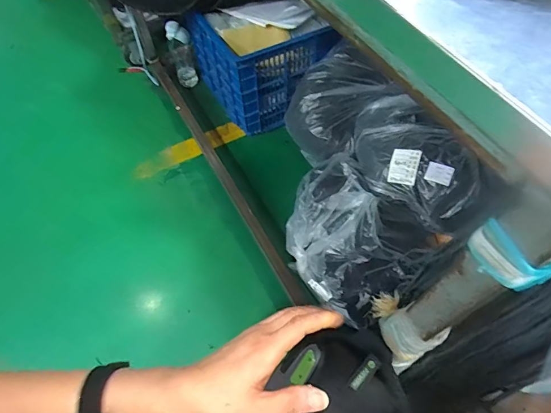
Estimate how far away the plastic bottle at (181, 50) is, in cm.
126.5
